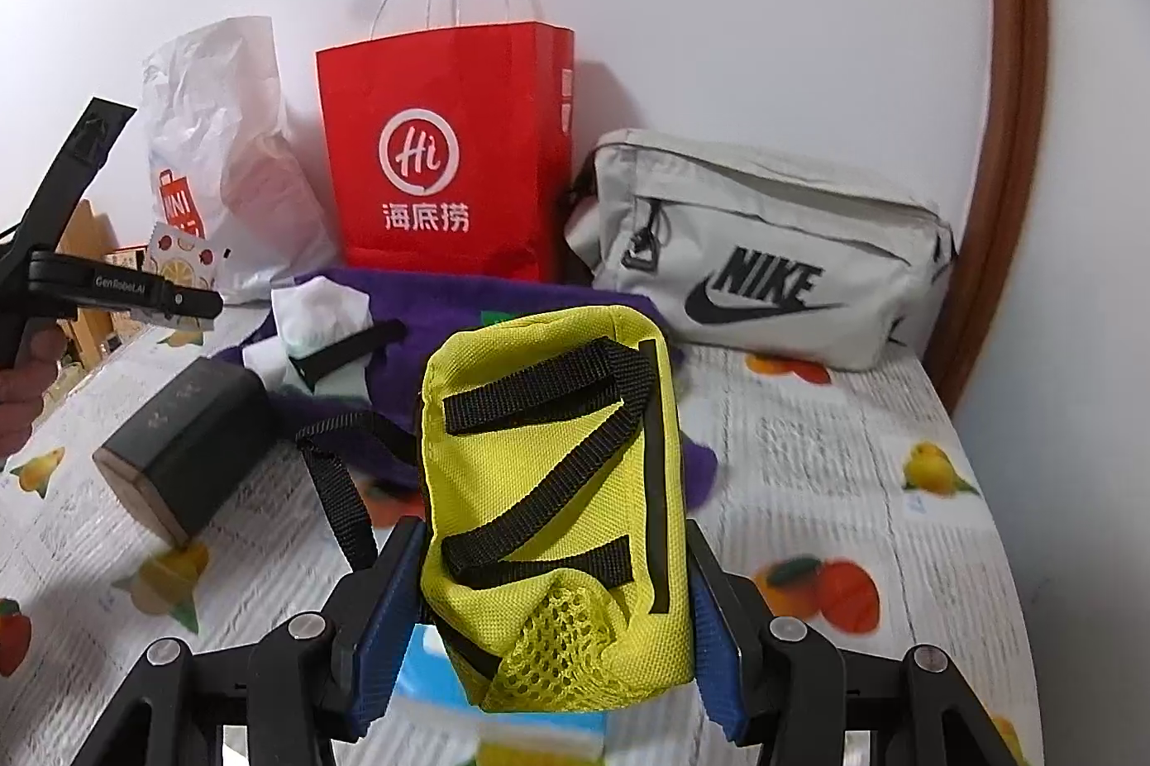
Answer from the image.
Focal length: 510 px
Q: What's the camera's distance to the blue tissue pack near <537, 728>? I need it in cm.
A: 15.2 centimeters
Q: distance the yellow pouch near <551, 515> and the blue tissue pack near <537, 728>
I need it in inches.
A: 3.9 inches
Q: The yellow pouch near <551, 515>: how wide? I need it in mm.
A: 57 millimeters
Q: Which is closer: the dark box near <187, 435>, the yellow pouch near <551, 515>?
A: the yellow pouch
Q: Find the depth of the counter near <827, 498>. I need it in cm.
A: 30.0 centimeters
